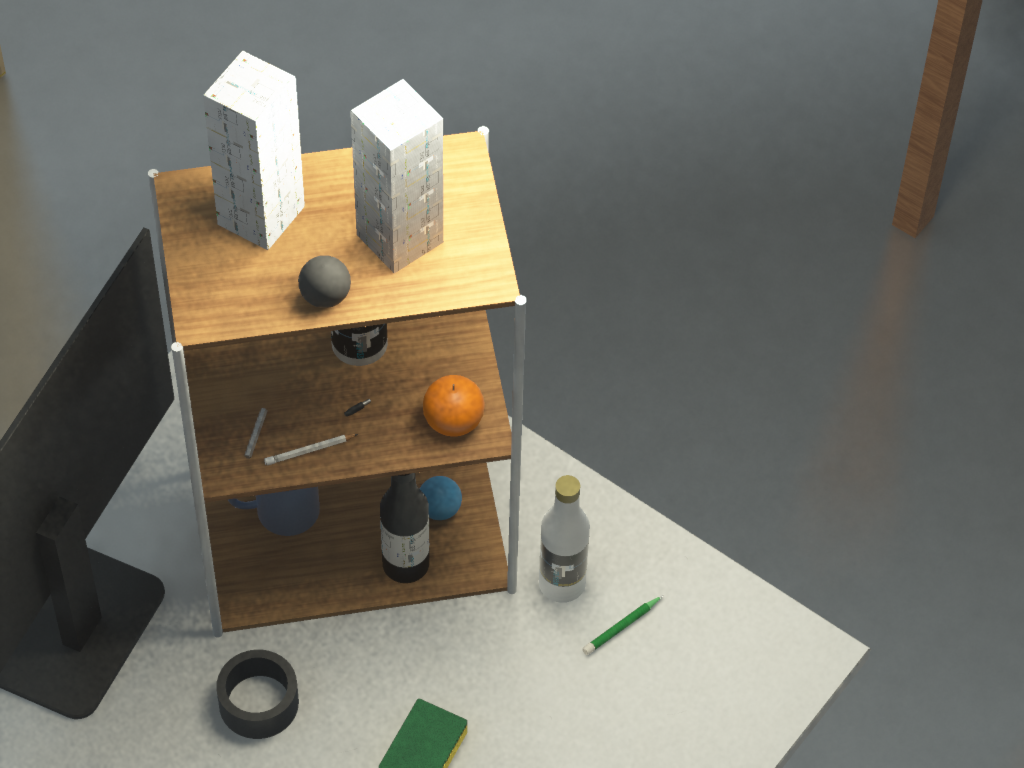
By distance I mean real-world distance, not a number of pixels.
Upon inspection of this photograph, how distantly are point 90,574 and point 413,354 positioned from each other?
1.577ft

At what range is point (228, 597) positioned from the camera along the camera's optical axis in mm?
3614

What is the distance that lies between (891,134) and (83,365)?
2201mm

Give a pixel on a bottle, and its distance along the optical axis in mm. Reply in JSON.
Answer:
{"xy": [564, 544], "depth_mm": 3512}

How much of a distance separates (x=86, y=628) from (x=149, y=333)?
0.387 m

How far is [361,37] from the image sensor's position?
17.140 feet

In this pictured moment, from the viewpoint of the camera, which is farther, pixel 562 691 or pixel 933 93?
pixel 933 93

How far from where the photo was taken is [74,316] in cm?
486.6

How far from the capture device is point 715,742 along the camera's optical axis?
3521 mm

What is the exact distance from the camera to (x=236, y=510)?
3.686 meters

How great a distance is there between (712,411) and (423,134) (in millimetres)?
1876

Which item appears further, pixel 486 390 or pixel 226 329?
pixel 486 390

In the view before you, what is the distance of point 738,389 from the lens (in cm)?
480.3

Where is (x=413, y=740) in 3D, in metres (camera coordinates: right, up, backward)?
(-0.120, -0.433, -3.482)

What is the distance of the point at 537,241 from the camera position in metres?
4.970

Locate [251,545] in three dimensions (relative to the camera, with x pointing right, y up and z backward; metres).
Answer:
(-0.332, -0.206, -3.657)

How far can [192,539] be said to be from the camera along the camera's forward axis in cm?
367.2

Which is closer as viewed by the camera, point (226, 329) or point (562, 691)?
point (226, 329)

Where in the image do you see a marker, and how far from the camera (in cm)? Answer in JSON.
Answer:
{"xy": [619, 626], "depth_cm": 359.7}
